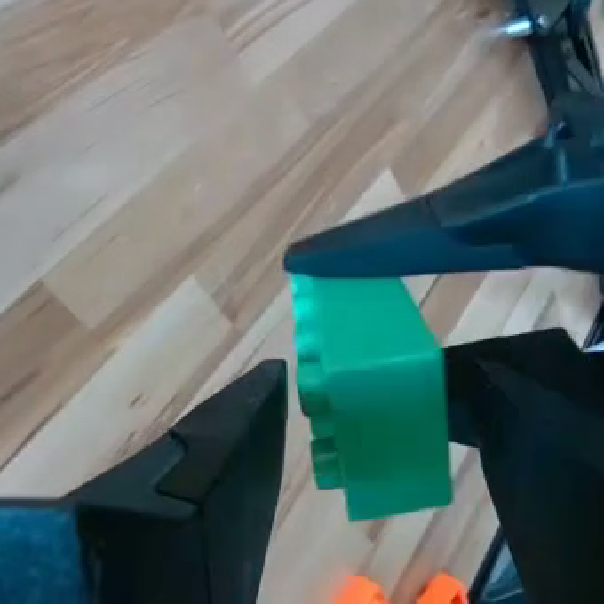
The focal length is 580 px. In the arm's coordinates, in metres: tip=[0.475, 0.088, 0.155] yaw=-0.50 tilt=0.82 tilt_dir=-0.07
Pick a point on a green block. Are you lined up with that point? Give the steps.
Green block: at (373, 391)
Where the gripper would land if it went straight down: (391, 390)
Gap right in the picture ≈ -0.013 m
Gap up in the picture ≈ 0.003 m
Picture right, in the arm's axes = (cos(yaw), sin(yaw)) = (cos(-0.50), sin(-0.50)) = (0.878, -0.479)
Picture up, in the arm's axes = (-sin(yaw), cos(yaw)) = (0.479, 0.878)
Move = gap right × picture right + gap up × picture up = -0.013 × (0.878, -0.479) + 0.003 × (0.479, 0.878) = (-0.010, 0.009) m
New position = tip + move = (0.475, 0.088) + (-0.010, 0.009) = (0.465, 0.097) m
Length of the move = √((-0.010)² + 0.009²) = 0.013 m
Lined up (within 0.02 m)? 0.013 < 0.02, so yes
